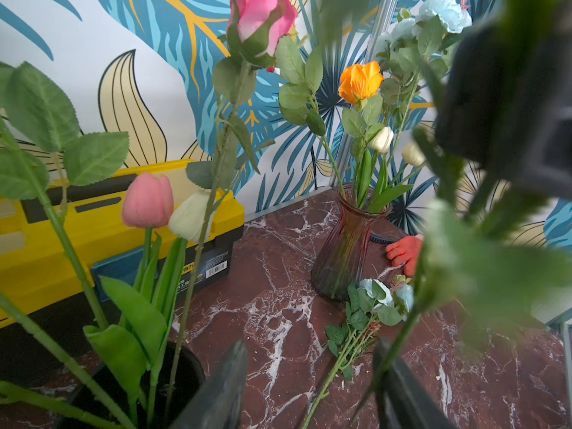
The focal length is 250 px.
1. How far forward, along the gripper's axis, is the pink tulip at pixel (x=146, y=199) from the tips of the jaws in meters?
Close to 0.125m.
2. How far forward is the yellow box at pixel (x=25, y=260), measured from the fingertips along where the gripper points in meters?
That'd be 0.133m.
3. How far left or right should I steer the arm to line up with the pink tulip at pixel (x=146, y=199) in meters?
My estimate is 0.135m left.
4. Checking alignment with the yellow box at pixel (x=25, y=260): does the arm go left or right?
That's left.
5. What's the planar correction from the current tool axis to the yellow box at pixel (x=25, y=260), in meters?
Go 0.279m left and 0.067m down.
